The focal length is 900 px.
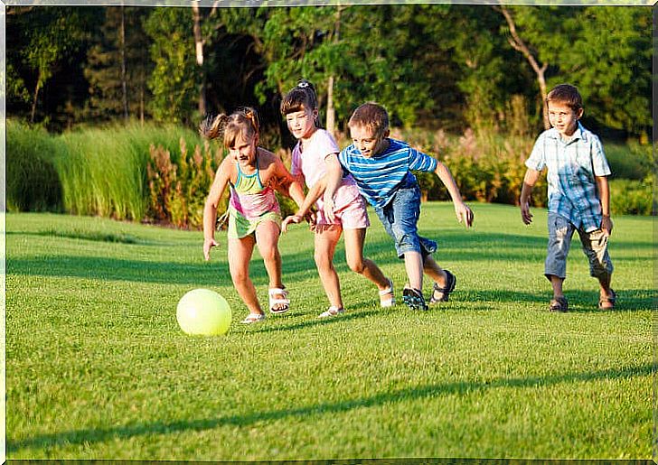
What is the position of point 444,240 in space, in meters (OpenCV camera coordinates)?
(1.45, 0.10, 11.27)

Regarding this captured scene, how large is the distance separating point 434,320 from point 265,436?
254 centimetres

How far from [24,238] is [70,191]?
6151mm

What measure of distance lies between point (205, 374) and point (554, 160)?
11.8ft

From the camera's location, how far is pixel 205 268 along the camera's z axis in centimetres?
955

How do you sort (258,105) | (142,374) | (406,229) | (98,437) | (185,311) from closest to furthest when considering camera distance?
(98,437), (142,374), (185,311), (406,229), (258,105)

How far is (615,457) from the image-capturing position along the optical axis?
10.8 feet

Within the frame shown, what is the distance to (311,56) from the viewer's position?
23.6 meters

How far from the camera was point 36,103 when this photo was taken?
25.0 meters

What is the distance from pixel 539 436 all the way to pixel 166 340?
2249 millimetres

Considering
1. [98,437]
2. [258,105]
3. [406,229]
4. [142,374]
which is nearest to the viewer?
[98,437]

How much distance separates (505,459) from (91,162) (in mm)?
14040

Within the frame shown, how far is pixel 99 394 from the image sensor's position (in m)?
3.68

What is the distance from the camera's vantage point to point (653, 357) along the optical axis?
4.77m

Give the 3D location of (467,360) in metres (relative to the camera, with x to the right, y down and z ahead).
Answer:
(0.68, 0.63, 4.41)

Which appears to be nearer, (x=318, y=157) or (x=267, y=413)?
(x=267, y=413)

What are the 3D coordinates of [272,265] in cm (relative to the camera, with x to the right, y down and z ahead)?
(-37, 21, 582)

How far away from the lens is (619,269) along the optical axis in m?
9.83

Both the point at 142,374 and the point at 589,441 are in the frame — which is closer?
the point at 589,441

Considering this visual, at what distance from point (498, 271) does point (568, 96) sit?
2.76m

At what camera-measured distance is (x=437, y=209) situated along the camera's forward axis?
1588cm

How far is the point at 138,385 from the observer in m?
3.84

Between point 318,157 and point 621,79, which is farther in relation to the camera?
point 621,79
